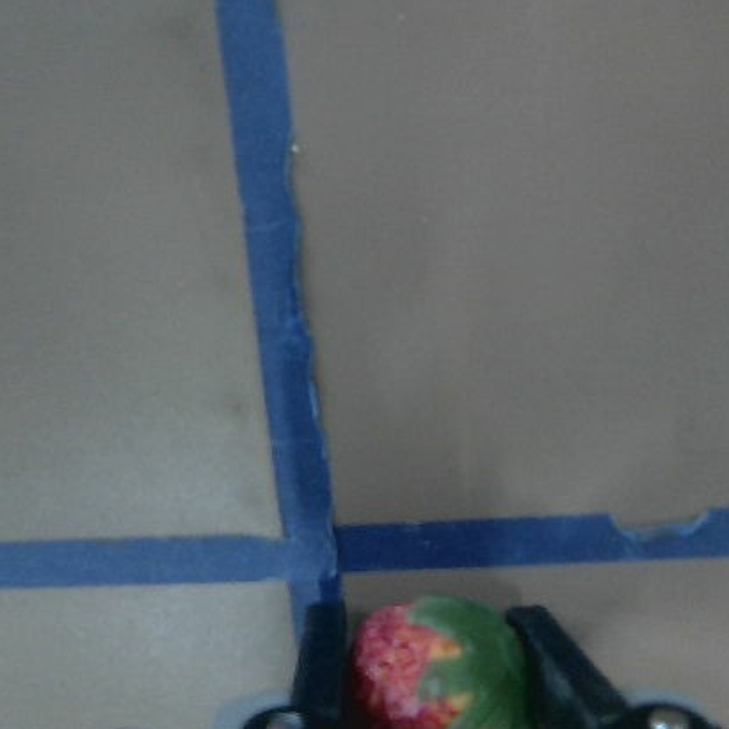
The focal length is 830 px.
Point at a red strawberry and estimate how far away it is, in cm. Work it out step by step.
Position in the image: (434, 681)
Edge pixels: (347, 688), (523, 688)
Apparent size = 523 - 347 = 176 px
Physical size ~ 2.8 cm
Depth = focal length * physical size / apparent size = 830 * 2.8 / 176 = 13.2 cm
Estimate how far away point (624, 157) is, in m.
0.13
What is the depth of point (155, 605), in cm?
15.8
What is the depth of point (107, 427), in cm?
14.8
